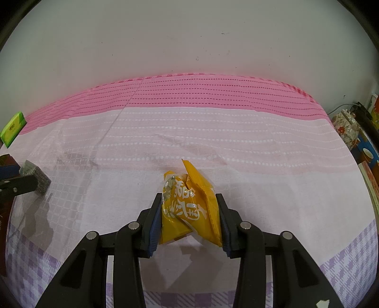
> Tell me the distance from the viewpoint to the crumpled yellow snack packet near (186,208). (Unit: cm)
8.5 cm
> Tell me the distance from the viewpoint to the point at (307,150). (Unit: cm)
15.4 cm
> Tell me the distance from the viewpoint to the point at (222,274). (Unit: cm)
8.0 cm
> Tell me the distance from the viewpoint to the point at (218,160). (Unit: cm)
14.8 cm
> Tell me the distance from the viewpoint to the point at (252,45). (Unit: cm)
23.2 cm
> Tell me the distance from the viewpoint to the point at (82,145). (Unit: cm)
16.9 cm
